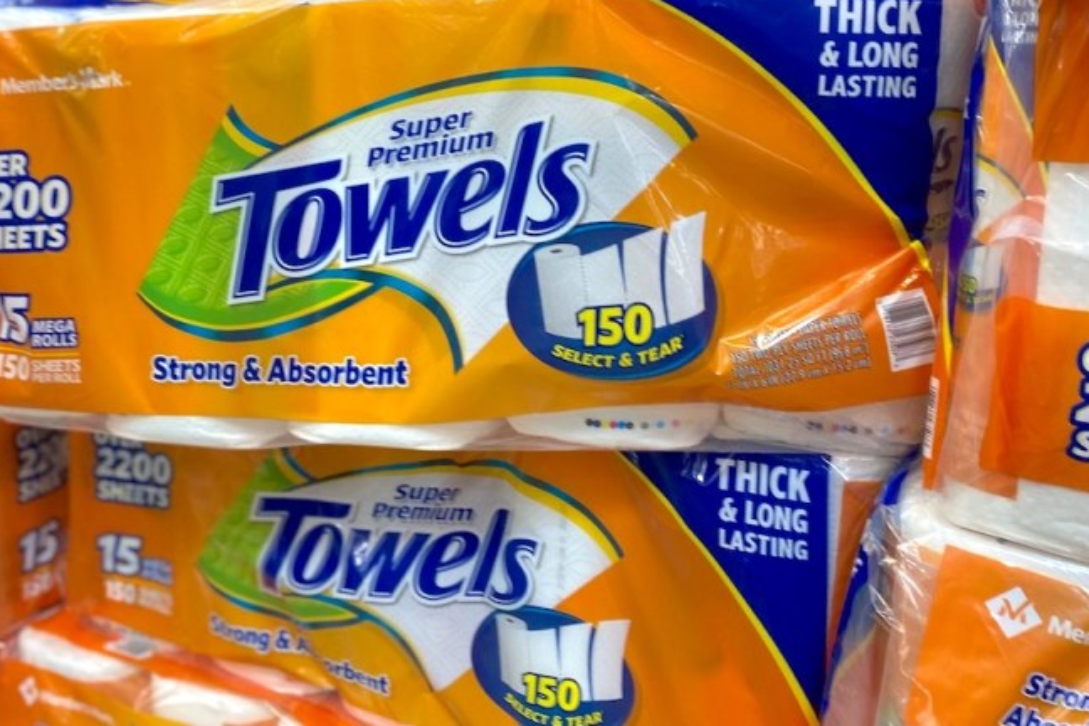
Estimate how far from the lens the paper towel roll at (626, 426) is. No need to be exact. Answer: 1.3 metres
